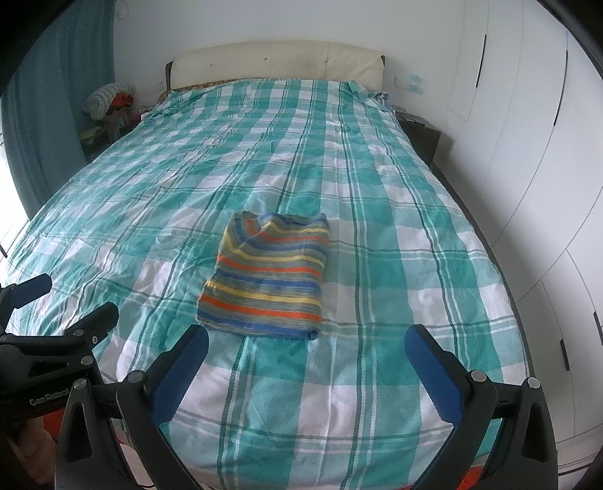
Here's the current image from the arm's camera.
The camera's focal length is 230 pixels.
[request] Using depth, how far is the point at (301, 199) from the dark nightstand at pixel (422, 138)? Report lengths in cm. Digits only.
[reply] 132.4
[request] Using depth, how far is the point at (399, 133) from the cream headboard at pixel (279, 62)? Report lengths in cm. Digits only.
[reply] 95.4
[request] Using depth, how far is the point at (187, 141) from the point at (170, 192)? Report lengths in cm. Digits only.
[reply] 47.6
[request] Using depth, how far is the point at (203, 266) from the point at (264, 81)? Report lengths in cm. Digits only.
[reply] 138.1
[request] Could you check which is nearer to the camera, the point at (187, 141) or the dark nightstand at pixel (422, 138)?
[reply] point at (187, 141)
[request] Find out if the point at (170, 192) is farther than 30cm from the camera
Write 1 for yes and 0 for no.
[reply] 1
